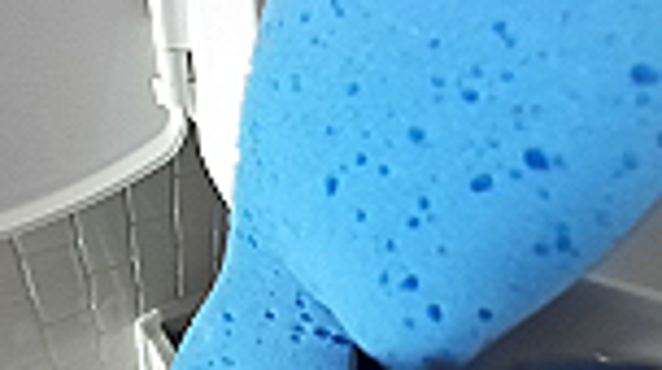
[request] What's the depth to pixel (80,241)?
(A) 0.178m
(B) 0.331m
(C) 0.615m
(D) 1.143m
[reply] (C)
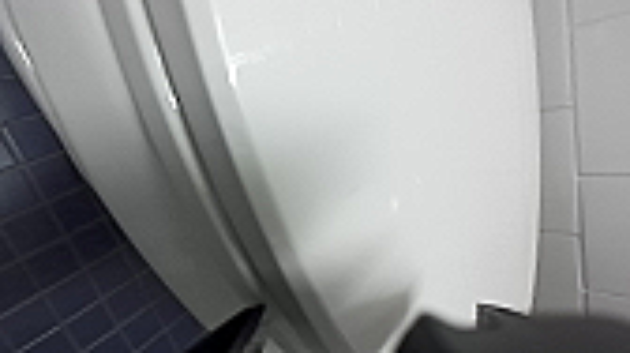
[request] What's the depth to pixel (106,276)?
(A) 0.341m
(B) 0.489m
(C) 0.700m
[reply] (B)
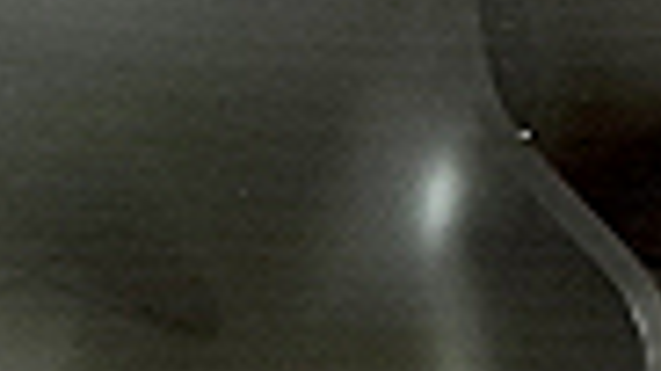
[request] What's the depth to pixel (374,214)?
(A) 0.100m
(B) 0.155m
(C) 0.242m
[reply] (B)
